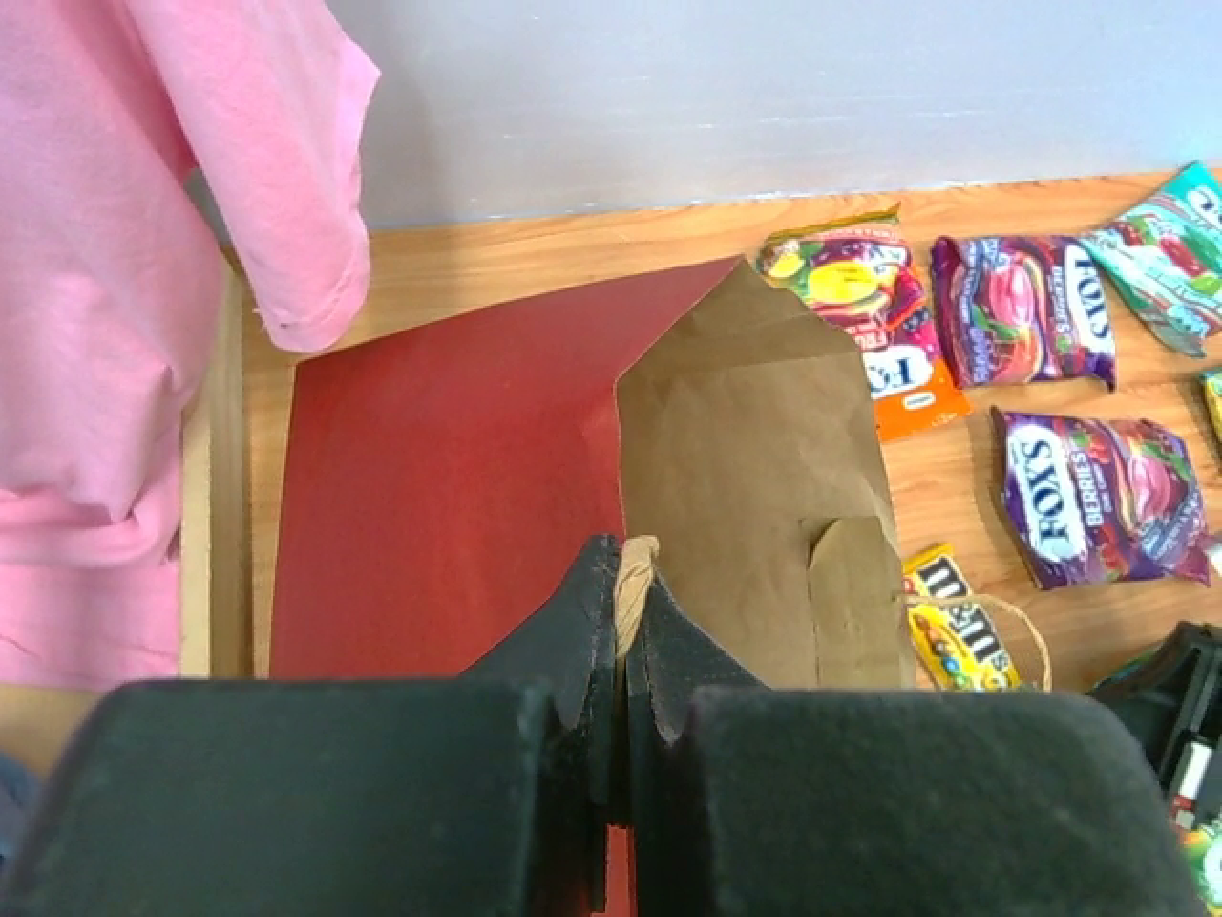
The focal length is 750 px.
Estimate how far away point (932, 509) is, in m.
0.535
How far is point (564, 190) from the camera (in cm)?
54.6
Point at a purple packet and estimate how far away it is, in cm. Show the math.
Pixel: (1098, 493)
Edge pixels: (1096, 420), (1106, 580)
Apparent span = sqrt((1106 - 1096)^2 + (580 - 420)^2) = 160 px
Physical span: about 11.8 cm
Depth = focal length * physical span / apparent span = 750 * 11.8 / 160 = 55.3 cm
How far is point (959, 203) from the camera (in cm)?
62.2
